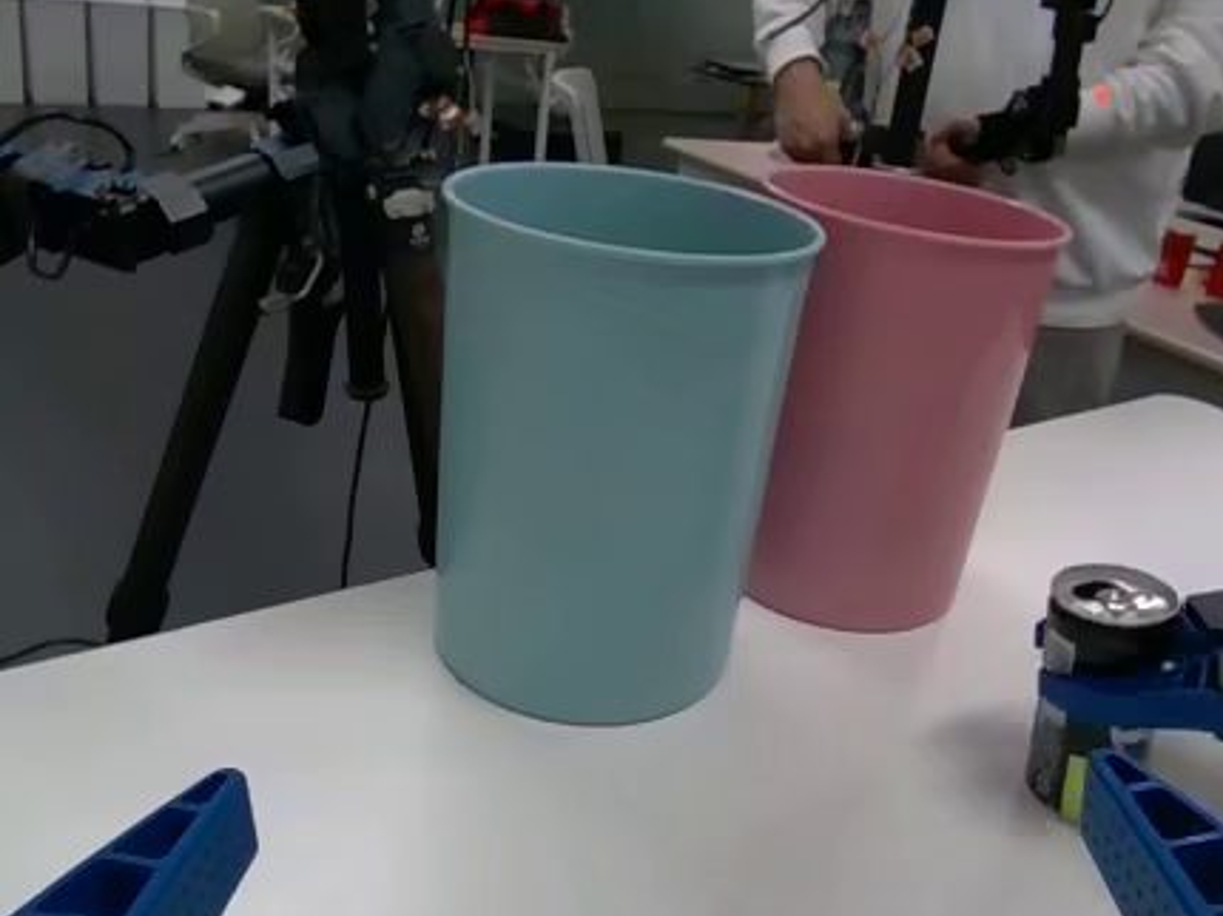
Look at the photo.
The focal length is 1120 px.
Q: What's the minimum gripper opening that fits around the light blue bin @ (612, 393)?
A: About 131mm.
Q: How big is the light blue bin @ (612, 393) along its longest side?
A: About 249mm.
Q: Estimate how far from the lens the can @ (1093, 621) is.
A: About 416mm.
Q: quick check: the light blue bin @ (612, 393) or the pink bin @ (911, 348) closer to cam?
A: The light blue bin.
